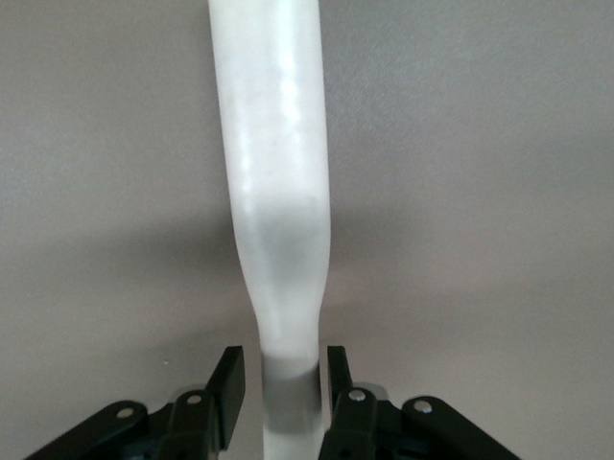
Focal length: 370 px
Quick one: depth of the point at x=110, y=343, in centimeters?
20.1

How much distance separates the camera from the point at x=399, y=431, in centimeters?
10.5

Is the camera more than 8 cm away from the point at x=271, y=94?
yes

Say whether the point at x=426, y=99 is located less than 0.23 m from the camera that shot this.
yes

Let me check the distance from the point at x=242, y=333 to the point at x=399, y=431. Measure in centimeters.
11.3

